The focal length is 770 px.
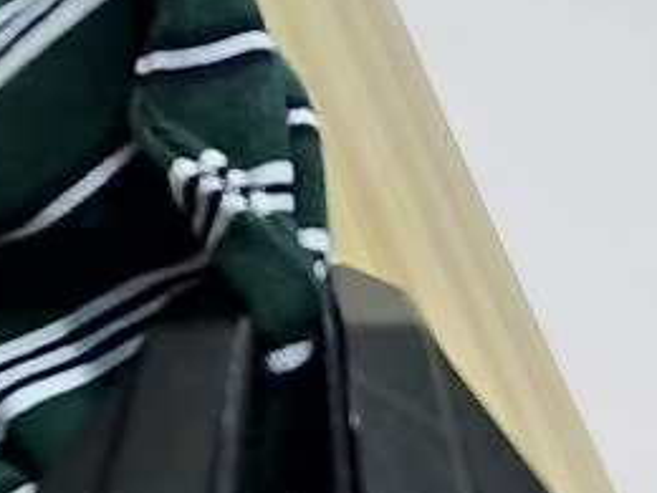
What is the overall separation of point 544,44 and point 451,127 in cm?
9.3

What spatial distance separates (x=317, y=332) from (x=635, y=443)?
0.58m

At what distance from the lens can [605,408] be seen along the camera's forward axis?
2.000ft

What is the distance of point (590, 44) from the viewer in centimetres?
61.5

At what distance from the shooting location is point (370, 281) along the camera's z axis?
8.3 centimetres

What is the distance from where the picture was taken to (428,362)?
0.07 meters

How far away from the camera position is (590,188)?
0.61 meters

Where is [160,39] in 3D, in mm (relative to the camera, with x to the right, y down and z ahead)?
(-20, -25, 89)

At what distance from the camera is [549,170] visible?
24.55 inches

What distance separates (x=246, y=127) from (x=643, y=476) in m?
0.58

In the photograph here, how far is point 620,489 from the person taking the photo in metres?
0.60

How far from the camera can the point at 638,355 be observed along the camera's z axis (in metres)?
0.60

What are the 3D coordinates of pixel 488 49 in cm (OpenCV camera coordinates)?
(12.7, -15.9, 64.2)

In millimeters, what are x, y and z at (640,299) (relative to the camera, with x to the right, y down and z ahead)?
(222, 38, 600)

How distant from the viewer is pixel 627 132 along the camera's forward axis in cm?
60.5
